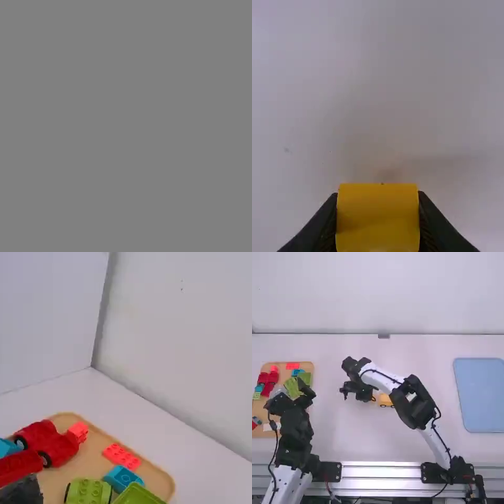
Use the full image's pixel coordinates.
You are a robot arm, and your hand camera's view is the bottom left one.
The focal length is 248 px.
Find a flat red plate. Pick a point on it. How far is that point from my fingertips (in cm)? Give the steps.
Where the fingertips would meet: at (161, 486), depth: about 9.5 cm
Flat red plate: at (122, 457), depth: about 43.7 cm
Ahead = object depth - fingertip depth = 43.7 - 9.5 = 34.2 cm
Right of the fingertips: about -6.7 cm
Down from the fingertips: about 7.3 cm
Distance = sqrt(ahead^2 + right^2 + down^2) = sqrt(34.2^2 + (-6.7)^2 + 7.3^2) = 35.6 cm
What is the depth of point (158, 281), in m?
0.557
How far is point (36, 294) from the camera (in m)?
0.460
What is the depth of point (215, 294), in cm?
50.6
